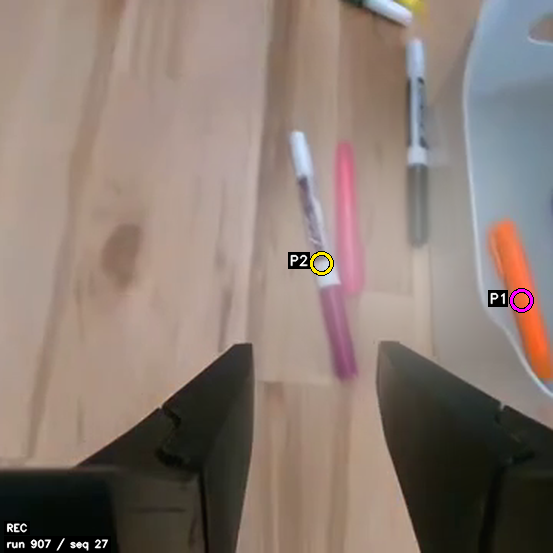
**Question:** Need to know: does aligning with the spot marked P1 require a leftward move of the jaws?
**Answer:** Nope

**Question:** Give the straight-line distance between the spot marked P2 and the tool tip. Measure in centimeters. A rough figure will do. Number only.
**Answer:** 15

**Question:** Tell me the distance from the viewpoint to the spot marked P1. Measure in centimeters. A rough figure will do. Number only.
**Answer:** 26

